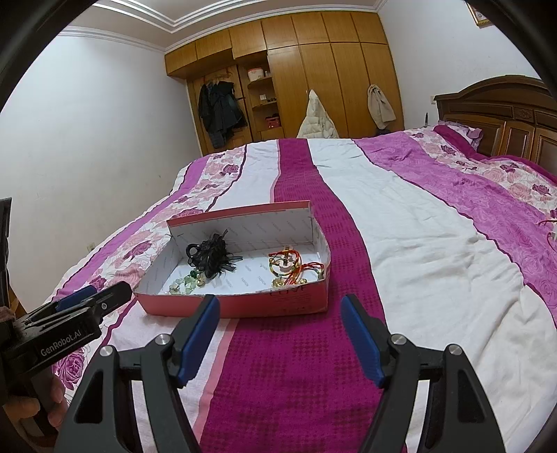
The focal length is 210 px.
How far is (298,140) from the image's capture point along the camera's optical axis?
1193 mm

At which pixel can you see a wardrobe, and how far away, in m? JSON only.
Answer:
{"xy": [313, 87], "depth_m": 2.035}

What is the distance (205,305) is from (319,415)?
0.139 m

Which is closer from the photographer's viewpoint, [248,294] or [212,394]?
[212,394]

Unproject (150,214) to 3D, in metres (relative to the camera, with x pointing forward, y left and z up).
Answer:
(0.795, 0.549, 0.119)

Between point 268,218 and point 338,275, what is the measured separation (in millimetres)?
148

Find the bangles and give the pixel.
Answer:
[289, 268]

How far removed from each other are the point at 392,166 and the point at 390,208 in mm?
501

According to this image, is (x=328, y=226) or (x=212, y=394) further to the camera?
(x=328, y=226)

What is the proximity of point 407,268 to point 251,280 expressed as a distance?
0.229 m

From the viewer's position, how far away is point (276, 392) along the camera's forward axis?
6.30 inches

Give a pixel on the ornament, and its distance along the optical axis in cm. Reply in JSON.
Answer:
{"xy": [211, 256], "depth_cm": 33.8}

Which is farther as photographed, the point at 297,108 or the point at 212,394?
the point at 297,108

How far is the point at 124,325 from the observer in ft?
0.824

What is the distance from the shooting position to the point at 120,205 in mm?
1560

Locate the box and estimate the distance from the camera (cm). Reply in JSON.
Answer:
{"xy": [244, 307], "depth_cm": 23.7}

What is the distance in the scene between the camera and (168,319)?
26.2 cm

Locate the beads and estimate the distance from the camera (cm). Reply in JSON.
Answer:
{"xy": [183, 284], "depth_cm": 32.7}

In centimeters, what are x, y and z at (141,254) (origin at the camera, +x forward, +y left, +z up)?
(43.1, 32.5, -3.1)

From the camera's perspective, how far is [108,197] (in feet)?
4.624

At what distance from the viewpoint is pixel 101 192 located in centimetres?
132.4

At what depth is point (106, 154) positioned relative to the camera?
52.49 inches
